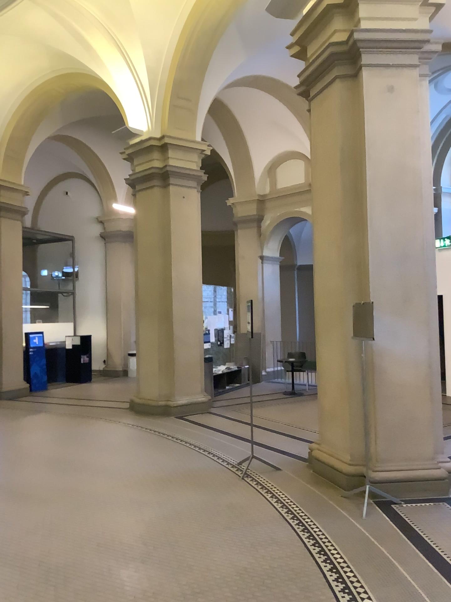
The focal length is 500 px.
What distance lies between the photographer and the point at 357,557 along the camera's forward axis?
10.9 ft

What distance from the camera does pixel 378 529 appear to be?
12.2 feet

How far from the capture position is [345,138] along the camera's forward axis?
4859mm

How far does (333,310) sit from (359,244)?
695 mm

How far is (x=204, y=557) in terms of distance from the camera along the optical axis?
335 centimetres

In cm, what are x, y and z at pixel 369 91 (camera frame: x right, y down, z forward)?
(136, -190, 470)

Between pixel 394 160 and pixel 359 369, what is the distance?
1.98 m

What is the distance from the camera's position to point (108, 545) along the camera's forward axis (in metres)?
3.55

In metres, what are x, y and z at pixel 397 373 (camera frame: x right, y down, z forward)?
(1.58, 0.73, 4.59)

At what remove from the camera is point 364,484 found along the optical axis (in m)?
4.45

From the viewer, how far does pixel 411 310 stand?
4617 millimetres

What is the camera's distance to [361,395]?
15.2 feet

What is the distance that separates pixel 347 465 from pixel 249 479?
0.96 meters

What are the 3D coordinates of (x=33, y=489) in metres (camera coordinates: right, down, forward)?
(-1.80, 1.83, 4.71)

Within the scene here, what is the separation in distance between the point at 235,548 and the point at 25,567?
1.39m

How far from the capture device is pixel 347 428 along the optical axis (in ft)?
15.8
